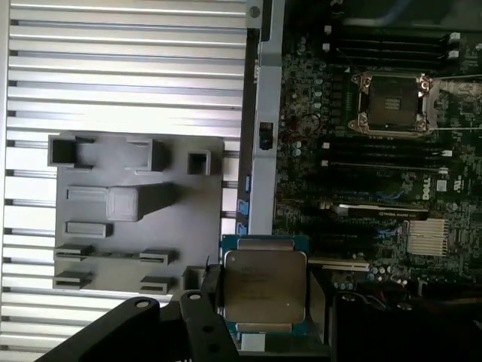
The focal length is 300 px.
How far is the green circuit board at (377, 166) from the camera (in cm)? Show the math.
Physical size ≈ 26.0 cm
Edge pixels: (377, 66), (377, 280)
Size in pixels = 280 − 66 = 214 px
Distance from the camera = focal length × physical size ÷ size in pixels = 300 × 26.0 ÷ 214 = 36.4 cm
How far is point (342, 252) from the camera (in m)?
0.36
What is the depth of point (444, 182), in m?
0.36
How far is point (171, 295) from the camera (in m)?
0.39
